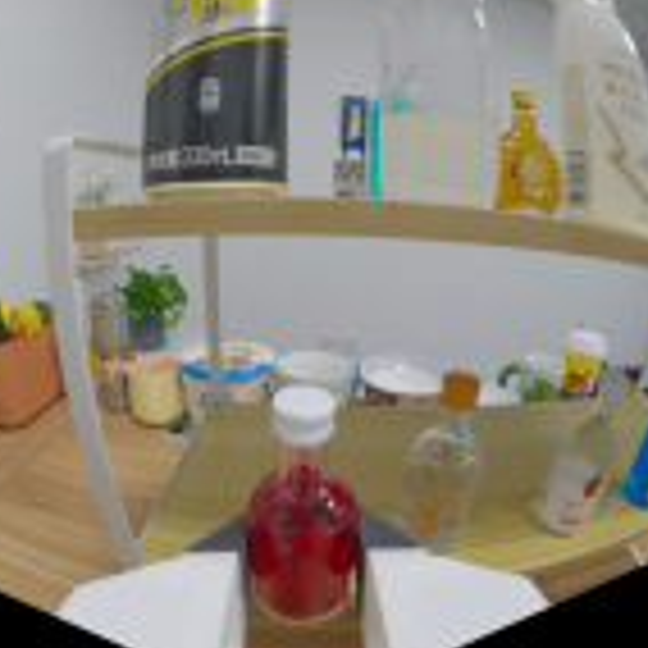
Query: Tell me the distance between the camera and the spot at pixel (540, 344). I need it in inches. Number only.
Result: 81.3
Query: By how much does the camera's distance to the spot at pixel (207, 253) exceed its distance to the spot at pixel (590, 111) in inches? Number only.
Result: 7.1
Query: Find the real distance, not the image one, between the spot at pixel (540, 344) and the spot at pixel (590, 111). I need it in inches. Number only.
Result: 89.1
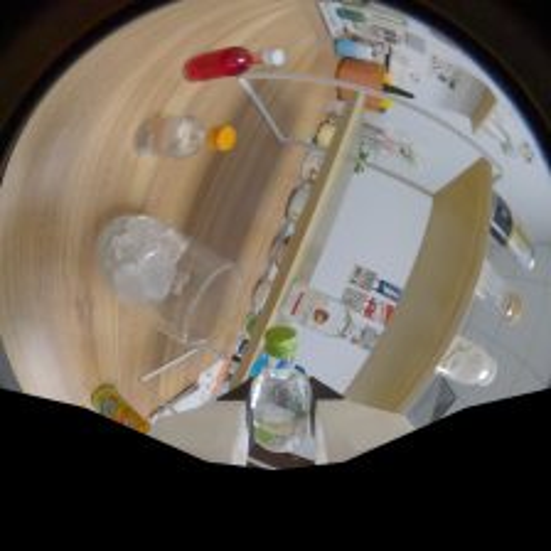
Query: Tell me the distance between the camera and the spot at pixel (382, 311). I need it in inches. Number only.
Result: 71.9
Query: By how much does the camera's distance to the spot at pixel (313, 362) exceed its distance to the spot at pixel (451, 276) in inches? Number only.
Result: 74.1
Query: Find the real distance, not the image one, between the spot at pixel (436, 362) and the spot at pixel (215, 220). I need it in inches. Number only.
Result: 13.4
